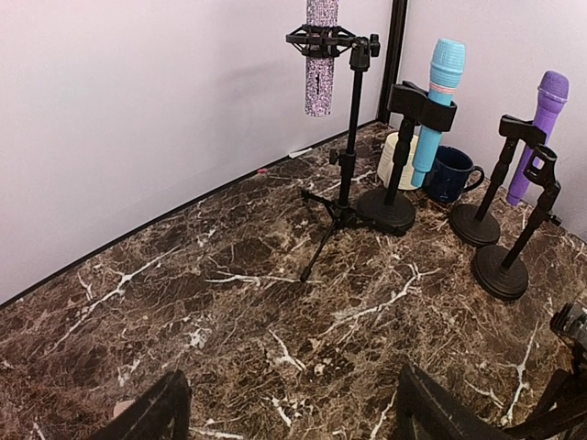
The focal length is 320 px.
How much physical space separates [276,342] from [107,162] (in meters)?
0.38

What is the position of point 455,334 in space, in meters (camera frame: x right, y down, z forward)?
(0.235, 0.157, 0.374)

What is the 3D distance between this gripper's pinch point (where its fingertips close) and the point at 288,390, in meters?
0.28

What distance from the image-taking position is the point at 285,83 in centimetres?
60.1

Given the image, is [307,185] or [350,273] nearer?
[350,273]

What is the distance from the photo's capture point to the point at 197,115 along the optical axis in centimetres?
51.5

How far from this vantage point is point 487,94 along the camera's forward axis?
24.53 inches

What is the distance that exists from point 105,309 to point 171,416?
0.41 m

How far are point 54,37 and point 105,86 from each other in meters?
0.11

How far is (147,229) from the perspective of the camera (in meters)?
0.53

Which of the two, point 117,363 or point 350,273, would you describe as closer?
point 117,363

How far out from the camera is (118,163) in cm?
46.0

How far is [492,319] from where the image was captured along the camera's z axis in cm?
38.5

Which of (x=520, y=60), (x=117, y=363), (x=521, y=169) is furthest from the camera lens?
(x=520, y=60)

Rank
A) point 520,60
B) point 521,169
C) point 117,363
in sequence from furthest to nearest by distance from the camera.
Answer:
point 520,60
point 521,169
point 117,363

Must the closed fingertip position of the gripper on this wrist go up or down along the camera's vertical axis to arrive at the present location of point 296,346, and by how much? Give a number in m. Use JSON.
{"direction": "down", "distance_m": 0.103}

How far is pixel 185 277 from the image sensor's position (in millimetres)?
452

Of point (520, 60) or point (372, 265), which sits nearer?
point (372, 265)

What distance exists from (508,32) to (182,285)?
84.5 cm

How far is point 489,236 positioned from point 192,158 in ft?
1.85

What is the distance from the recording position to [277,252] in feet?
1.60

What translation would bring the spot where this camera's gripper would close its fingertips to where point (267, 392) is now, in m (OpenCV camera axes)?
(-0.024, 0.146, 0.237)

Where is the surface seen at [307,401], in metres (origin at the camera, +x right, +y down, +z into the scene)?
(0.025, 0.207, 0.321)

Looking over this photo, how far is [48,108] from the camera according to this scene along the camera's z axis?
33.5 centimetres

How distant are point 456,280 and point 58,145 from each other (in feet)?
2.11

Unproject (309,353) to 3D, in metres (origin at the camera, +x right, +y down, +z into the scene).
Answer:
(0.029, 0.164, 0.367)

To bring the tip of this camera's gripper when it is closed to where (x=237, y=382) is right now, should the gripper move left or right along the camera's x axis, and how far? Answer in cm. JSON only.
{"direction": "left", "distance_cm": 6.1}
